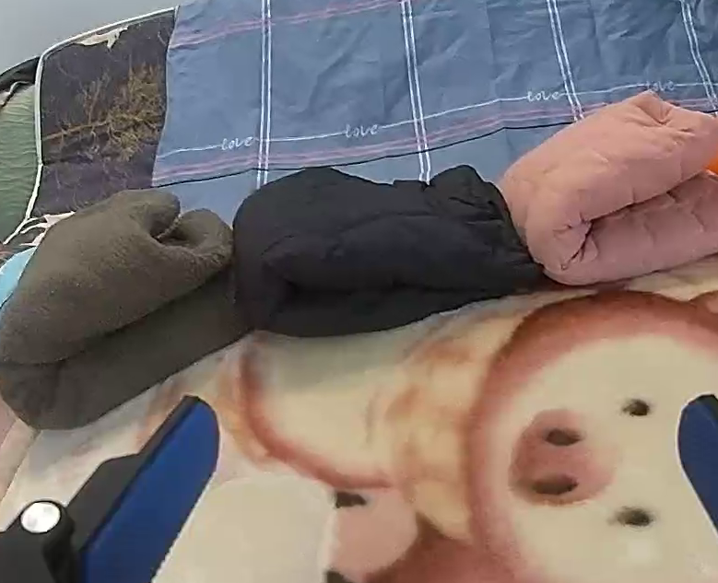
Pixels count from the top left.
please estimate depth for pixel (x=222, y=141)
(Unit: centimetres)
around 111.1cm
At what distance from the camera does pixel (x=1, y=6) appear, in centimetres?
around 138.2cm
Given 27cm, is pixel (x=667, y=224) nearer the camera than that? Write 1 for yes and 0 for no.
0
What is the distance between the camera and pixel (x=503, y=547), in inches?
around 10.9in
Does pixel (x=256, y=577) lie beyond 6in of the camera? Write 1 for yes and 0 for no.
1
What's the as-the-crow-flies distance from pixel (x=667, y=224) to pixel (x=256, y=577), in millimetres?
around 427mm
